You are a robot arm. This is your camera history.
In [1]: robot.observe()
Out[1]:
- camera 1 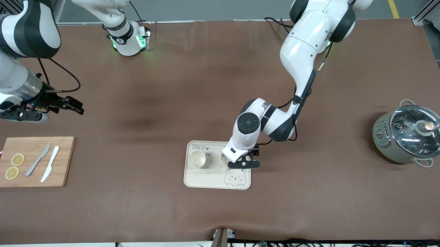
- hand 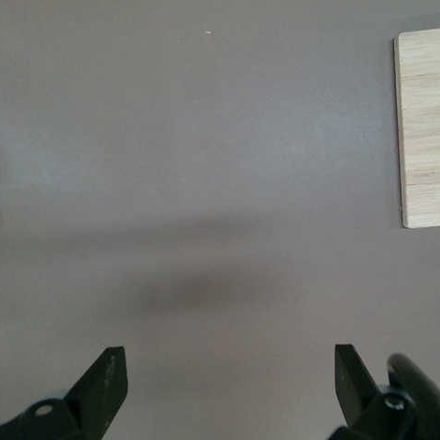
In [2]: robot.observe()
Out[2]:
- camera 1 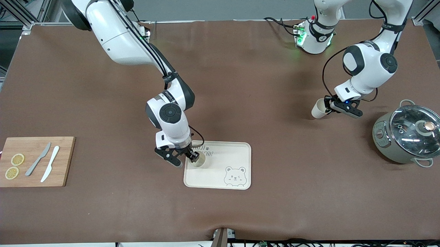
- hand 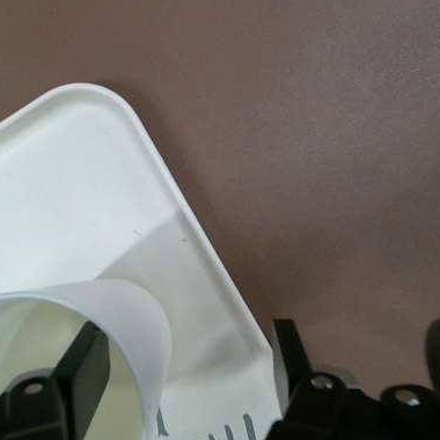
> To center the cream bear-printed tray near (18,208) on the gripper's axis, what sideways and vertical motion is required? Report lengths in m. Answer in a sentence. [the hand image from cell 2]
To face the cream bear-printed tray near (18,208) head-on, the hand should translate 0.089 metres to the left and 0.036 metres up.
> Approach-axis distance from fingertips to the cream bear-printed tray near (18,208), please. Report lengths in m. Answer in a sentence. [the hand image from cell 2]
Counting only the direction the gripper points, the cream bear-printed tray near (18,208) is ahead of the jaw tips by 0.067 metres.
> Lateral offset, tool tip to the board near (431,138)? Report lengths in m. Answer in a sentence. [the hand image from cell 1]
The lateral move that lines the hand up with the board near (431,138) is 0.233 metres to the right.
